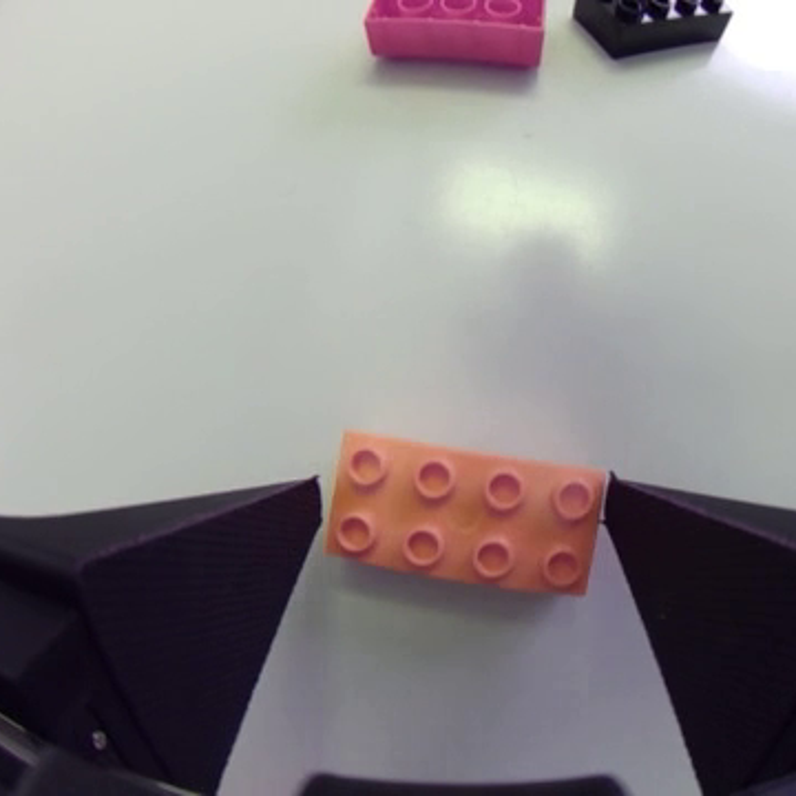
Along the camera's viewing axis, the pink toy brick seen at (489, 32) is 5.7 inches out.
